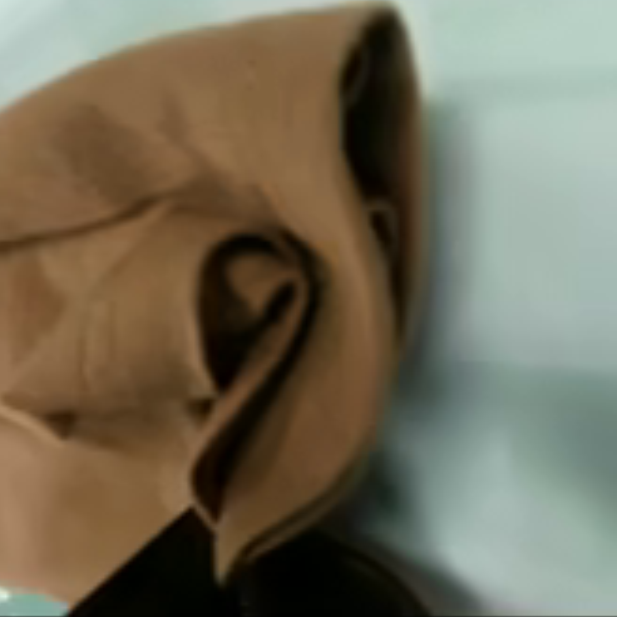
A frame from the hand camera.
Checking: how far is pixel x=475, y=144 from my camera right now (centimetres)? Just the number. 13.9
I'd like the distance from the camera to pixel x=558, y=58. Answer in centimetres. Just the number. 12.5
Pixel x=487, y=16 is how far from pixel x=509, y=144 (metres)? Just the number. 0.019
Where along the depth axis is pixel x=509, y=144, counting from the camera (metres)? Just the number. 0.134
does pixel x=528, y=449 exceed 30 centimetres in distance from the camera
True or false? false
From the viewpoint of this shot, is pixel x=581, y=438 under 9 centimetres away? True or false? false
